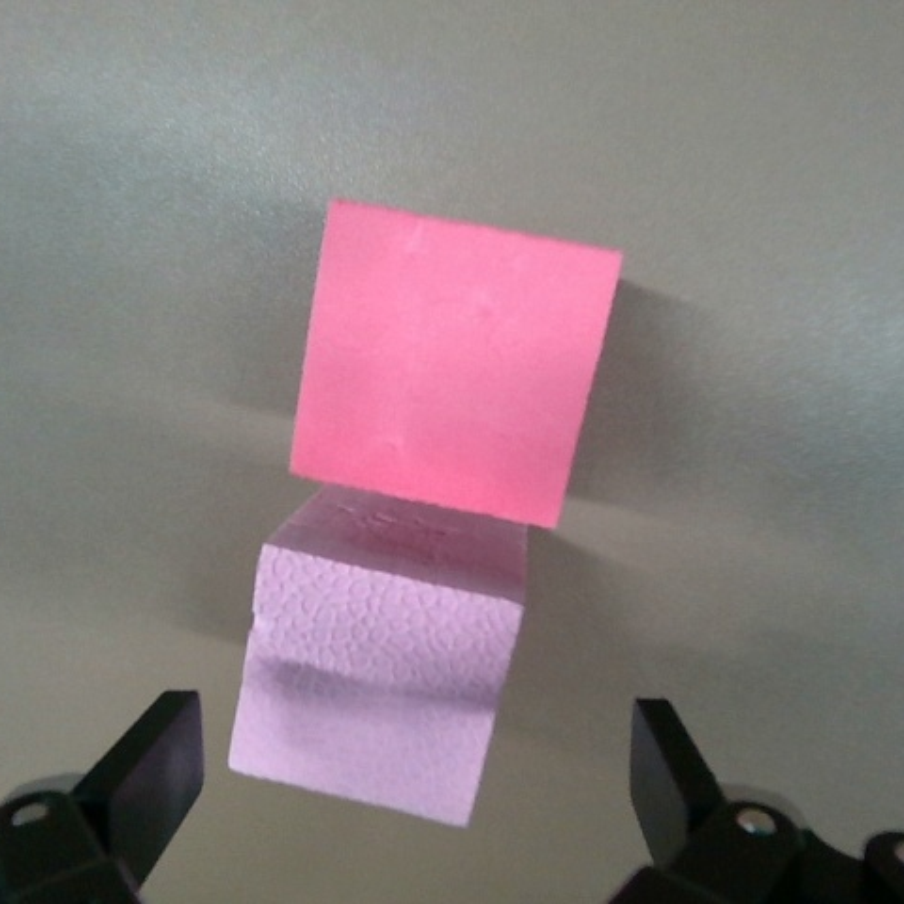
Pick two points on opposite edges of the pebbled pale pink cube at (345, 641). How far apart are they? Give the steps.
Real size ~ 5.8 cm
Opposite edges: (253, 619), (504, 680)
Apparent size = sqrt((504 - 253)**2 + (680 - 619)**2) = 258 px
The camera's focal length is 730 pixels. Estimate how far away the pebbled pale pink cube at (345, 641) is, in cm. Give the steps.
Distance from the camera = focal length * real size / apparent size = 730 * 5.8 / 258 = 16.4 cm
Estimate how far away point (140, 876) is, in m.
0.12
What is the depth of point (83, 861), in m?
0.09
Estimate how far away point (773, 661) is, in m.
0.22
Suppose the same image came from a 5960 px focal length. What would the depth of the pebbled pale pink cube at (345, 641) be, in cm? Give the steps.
Distance from the camera = focal length * real size / apparent size = 5960 * 5.8 / 258 = 134.0 cm
